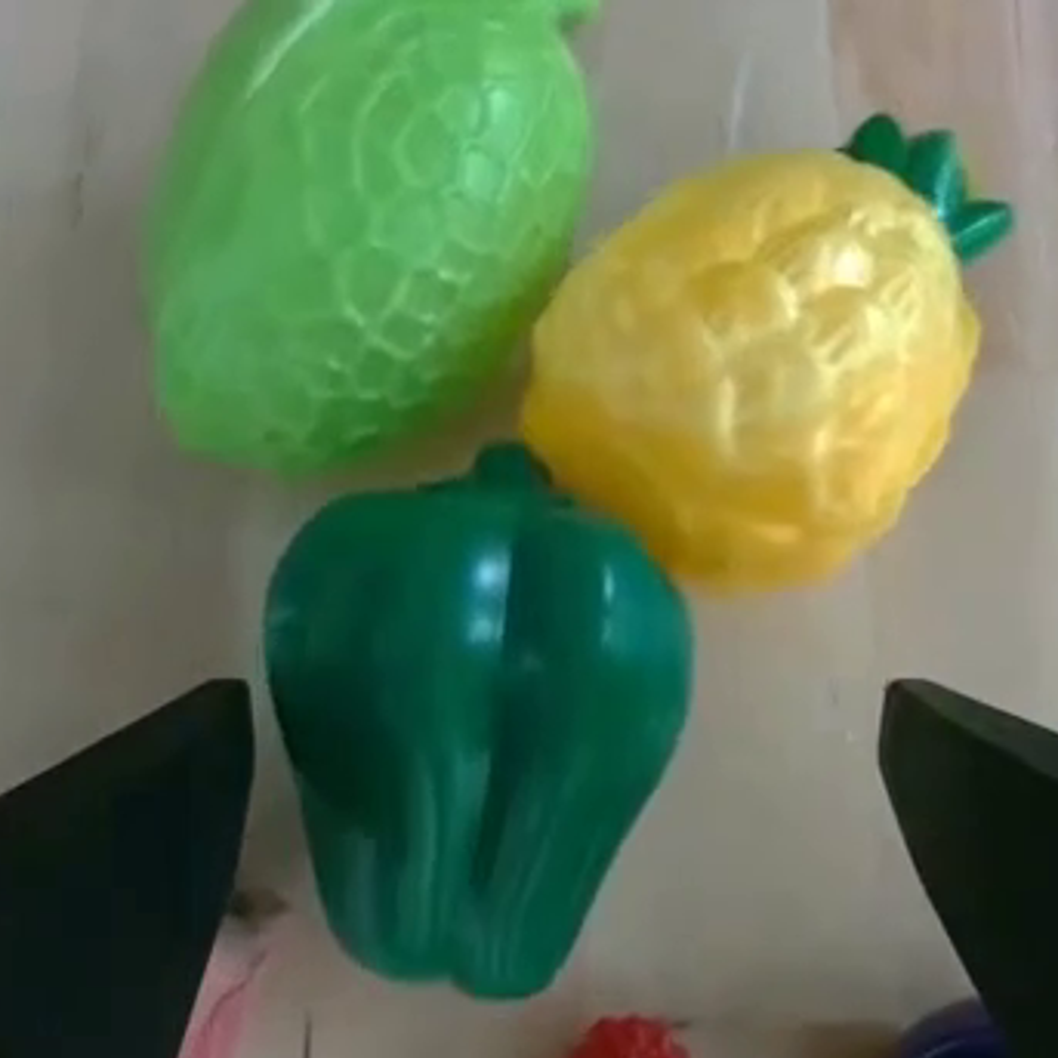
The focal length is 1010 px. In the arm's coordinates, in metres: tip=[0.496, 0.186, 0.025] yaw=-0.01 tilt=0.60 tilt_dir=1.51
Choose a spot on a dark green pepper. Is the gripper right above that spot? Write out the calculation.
Dark green pepper: pixel (442, 667)
Spot straight below the gripper: (593, 722)
Error right in the picture ≈ -0.016 m
Error up in the picture ≈ 0.004 m
Picture right, in the arm's axes = (cos(yaw), sin(yaw)) = (cos(-0.01), sin(-0.01)) = (1.000, -0.010)
Picture up, in the arm's axes = (-sin(yaw), cos(yaw)) = (0.010, 1.000)
Move = error right · picture right + error up · picture up = -0.016 · (1.000, -0.010) + 0.004 · (0.010, 1.000) = (-0.016, 0.004) m
Goal = tip + move = (0.496, 0.186) + (-0.016, 0.004) = (0.480, 0.190) m
Distance to move = √((-0.016)² + 0.004²) = 0.016 m
Lined up (within 0.02 m)? 0.016 < 0.02, so yes
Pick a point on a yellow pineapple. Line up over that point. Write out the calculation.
Yellow pineapple: pixel (772, 368)
Spot straight below the gripper: (593, 722)
Error right in the picture ≈ 0.016 m
Error up in the picture ≈ 0.033 m
Picture right, in the arm's axes = (cos(yaw), sin(yaw)) = (cos(-0.01), sin(-0.01)) = (1.000, -0.010)
Picture up, in the arm's axes = (-sin(yaw), cos(yaw)) = (0.010, 1.000)
Move = error right · picture right + error up · picture up = 0.016 · (1.000, -0.010) + 0.033 · (0.010, 1.000) = (0.016, 0.033) m
Goal = tip + move = (0.496, 0.186) + (0.016, 0.033) = (0.512, 0.219) m
Distance to move = √(0.016² + 0.033²) = 0.037 m
Lined up to begin with (within 0.02 m)? 0.037 ≥ 0.02, so no
